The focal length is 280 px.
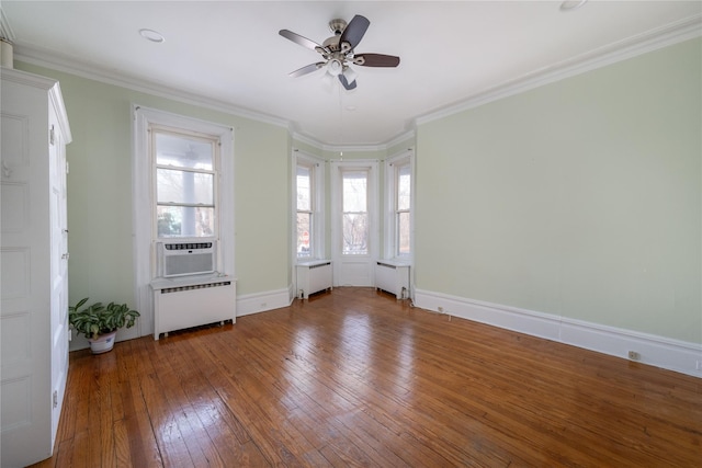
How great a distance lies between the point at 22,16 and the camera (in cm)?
220

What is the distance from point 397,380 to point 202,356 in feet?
6.27

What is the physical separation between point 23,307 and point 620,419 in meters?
3.66

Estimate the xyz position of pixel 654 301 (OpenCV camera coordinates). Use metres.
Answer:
(2.77, 0.62, 2.53)

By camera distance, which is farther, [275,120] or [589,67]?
[275,120]

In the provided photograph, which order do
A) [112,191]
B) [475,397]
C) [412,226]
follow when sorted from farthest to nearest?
[412,226] > [112,191] > [475,397]

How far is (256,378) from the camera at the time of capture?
2.34 metres

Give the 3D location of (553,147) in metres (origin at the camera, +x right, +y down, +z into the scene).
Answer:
(2.24, -0.96, 3.05)

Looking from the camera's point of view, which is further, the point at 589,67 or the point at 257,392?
the point at 589,67

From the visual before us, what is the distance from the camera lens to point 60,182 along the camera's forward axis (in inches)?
86.2

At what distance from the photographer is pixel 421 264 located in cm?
436

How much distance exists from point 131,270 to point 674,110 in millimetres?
5592

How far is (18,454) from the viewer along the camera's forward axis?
1457 mm

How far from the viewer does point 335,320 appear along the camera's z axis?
377cm

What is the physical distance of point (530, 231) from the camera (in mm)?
3242

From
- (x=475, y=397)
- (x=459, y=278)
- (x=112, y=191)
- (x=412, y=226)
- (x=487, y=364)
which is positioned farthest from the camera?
(x=412, y=226)

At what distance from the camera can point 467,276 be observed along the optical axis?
3799 millimetres

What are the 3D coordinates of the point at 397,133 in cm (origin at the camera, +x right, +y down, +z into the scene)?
(84, -182, 499)

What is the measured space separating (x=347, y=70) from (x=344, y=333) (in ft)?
9.15

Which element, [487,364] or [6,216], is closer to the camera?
[6,216]

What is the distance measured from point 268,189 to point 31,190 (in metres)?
2.86

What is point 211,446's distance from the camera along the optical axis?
5.28 ft

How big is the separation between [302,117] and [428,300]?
346 cm
